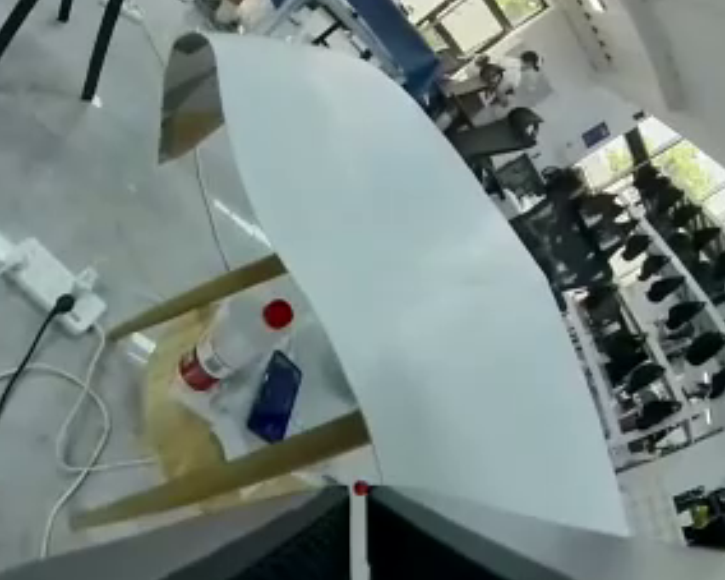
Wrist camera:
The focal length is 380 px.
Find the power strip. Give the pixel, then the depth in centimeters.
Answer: x=44, y=279, 65 centimetres
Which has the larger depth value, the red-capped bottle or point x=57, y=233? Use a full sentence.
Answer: Of the red-capped bottle and point x=57, y=233, the one sitting further away is point x=57, y=233.
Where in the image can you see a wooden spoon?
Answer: I'd need a view that shows the wooden spoon, and this one doesn't.
